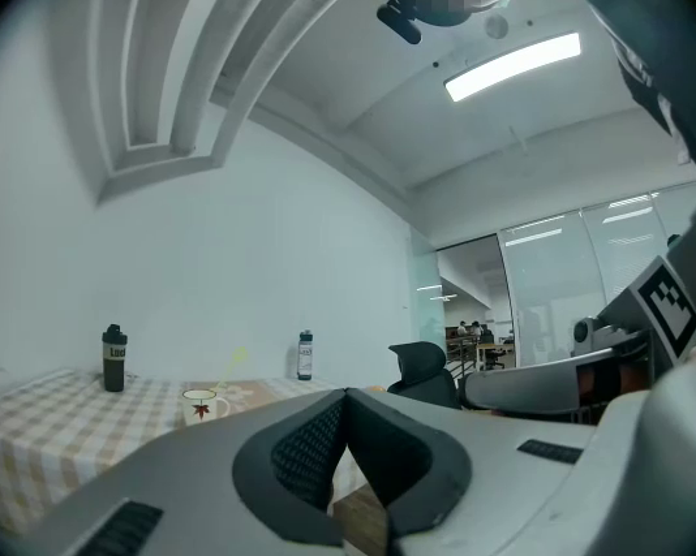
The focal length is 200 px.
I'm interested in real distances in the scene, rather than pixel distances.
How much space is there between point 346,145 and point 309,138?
20.87 inches

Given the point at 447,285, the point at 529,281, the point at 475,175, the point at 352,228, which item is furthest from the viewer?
the point at 447,285

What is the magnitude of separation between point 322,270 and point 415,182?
2.609 metres

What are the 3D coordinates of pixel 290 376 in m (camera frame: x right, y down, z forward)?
(-0.320, 0.541, 0.979)

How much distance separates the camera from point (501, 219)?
86.32 inches

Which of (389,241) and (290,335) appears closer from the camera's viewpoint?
(290,335)

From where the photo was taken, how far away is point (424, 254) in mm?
2532

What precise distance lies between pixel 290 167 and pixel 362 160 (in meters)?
1.274

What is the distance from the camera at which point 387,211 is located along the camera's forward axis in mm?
2108

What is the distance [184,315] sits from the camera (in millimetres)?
712

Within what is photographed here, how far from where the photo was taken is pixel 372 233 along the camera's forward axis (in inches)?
71.14

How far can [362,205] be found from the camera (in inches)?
70.97

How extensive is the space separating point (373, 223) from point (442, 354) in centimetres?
136.9

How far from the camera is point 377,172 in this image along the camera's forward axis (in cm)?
240.2

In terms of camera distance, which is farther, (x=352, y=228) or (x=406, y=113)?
(x=406, y=113)

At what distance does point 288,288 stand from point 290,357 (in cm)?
39.3

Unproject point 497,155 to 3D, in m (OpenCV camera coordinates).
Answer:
(2.201, -1.857, 2.254)

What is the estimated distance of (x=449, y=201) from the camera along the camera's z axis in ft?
9.049

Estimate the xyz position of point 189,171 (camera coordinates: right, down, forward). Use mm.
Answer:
(-836, -577, 813)

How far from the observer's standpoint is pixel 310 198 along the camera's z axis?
4.490 feet

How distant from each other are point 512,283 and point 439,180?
6.448 ft

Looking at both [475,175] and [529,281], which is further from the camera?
[475,175]

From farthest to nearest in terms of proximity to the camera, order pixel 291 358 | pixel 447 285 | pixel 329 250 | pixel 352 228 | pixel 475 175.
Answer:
pixel 447 285, pixel 475 175, pixel 352 228, pixel 329 250, pixel 291 358
